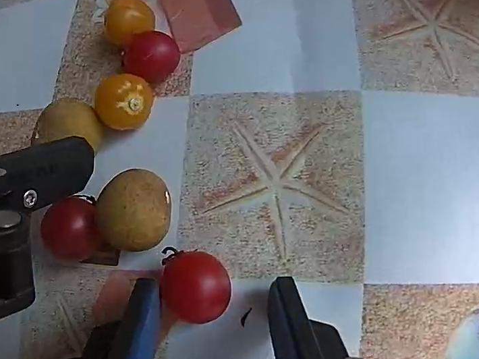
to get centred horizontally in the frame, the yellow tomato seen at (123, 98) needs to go right.
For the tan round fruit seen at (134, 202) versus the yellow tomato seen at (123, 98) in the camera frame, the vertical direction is down.
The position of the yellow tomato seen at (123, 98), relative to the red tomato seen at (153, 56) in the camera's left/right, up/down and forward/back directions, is 0.010 m to the left, 0.017 m down and 0.004 m back.
